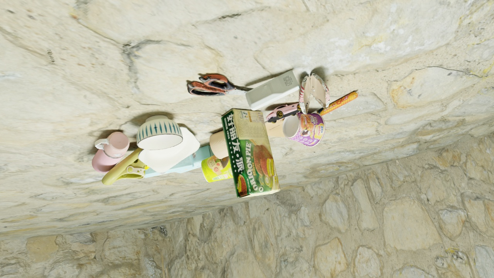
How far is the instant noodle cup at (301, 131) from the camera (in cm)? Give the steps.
Edges: (282, 129), (325, 129)
True size ≈ 13.4 cm
Size in the image = 325 − 282 = 43 px
Focal length ≈ 350 px
Distance from the camera = focal length × true size / size in the image = 350 × 13.4 / 43 = 109.1 cm
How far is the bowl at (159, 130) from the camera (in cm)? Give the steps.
Edges: (136, 134), (182, 134)
True size ≈ 11.8 cm
Size in the image = 182 − 136 = 46 px
Distance from the camera = focal length × true size / size in the image = 350 × 11.8 / 46 = 89.8 cm
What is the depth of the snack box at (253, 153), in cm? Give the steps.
Edges: (240, 108), (259, 195)
True size ≈ 24.6 cm
Size in the image = √((259 − 240)² + (195 − 108)²) = 89 px
Distance from the camera = focal length × true size / size in the image = 350 × 24.6 / 89 = 96.7 cm
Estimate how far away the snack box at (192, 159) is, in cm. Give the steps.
Edges: (175, 172), (209, 146)
True size ≈ 15.8 cm
Size in the image = √((209 − 175)² + (172 − 146)²) = 43 px
Distance from the camera = focal length × true size / size in the image = 350 × 15.8 / 43 = 128.6 cm
